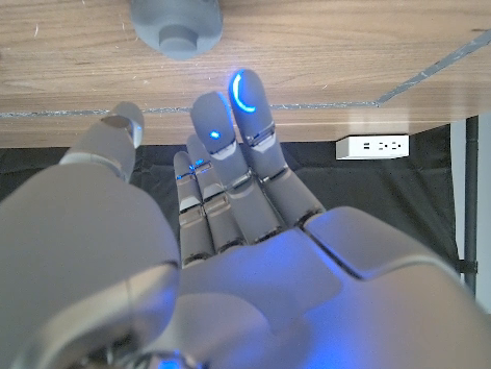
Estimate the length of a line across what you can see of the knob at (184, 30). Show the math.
Physical size ≈ 5.8 cm
Opposite edges: (134, 30), (223, 30)
Size in pixels = 223 − 134 = 89 px
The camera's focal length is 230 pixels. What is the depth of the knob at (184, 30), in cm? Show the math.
Distance from the camera = focal length × physical size / size in pixels = 230 × 5.8 / 89 = 15.0 cm
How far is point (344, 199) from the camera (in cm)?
60.4
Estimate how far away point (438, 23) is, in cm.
17.9
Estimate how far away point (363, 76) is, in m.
0.261
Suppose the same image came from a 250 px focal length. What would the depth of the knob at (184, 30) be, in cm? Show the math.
Distance from the camera = focal length × physical size / size in pixels = 250 × 5.8 / 89 = 16.3 cm
